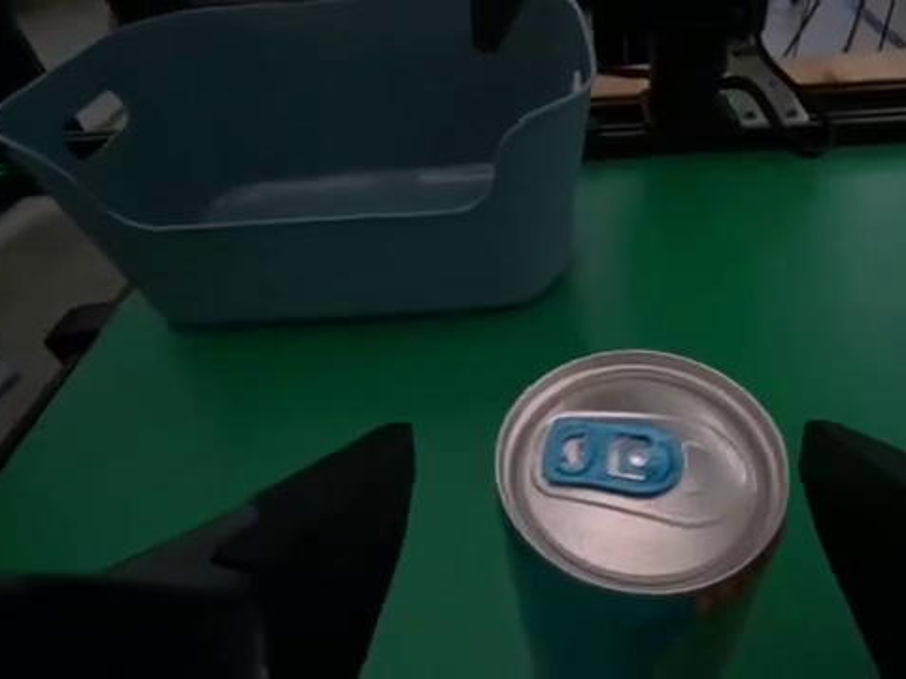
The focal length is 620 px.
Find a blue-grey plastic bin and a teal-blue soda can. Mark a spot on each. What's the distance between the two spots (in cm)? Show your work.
Blue-grey plastic bin: at (331, 178), depth ≈ 45.6 cm
Teal-blue soda can: at (646, 472), depth ≈ 10.7 cm
Offset across the image ≈ 22.4 cm
Depth offset = 45.6 − 10.7 = 34.9 cm
Total distance = √(offset across the image² + depth offset²) = √(22.4² + 34.9²) = 41.5 cm
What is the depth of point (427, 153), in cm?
44.4
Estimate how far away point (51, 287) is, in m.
1.87
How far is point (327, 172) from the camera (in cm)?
45.4
